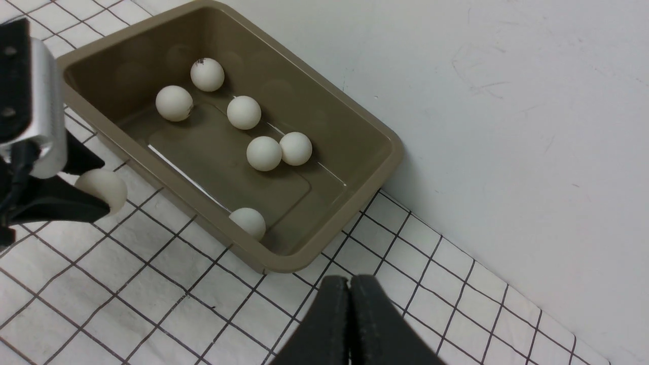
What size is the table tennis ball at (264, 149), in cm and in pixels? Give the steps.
Actual size: about 3.9 cm
Edges: (264, 136), (264, 171)
Apparent size = 171 - 136 = 35 px
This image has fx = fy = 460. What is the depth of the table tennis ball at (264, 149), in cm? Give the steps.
Depth = focal length * actual size / apparent size = 460 * 3.9 / 35 = 51.3 cm
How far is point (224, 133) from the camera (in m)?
0.554
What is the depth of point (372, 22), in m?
0.456
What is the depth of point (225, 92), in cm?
58.7
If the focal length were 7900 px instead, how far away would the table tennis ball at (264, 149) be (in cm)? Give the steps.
Depth = focal length * actual size / apparent size = 7900 * 3.9 / 35 = 880.3 cm
